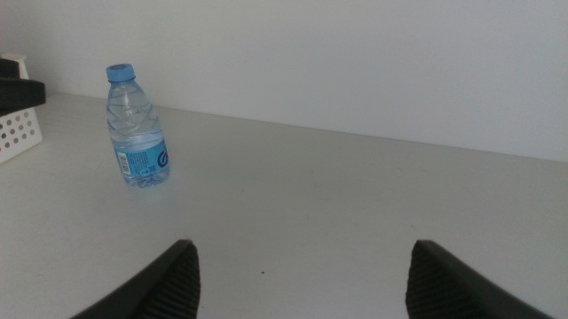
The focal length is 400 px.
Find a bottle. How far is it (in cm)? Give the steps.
Pixel: (138, 124)
Edges: (121, 64), (148, 185)
Apparent size = √((148 − 121)² + (185 − 64)²) = 124 px
Actual size ≈ 16.6 cm
Distance = focal length × actual size ÷ apparent size = 400 × 16.6 ÷ 124 = 53.5 cm
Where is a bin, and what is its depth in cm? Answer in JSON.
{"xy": [19, 133], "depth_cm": 65.0}
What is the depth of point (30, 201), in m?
0.54
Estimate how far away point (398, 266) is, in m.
0.42
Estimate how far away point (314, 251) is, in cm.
44.6
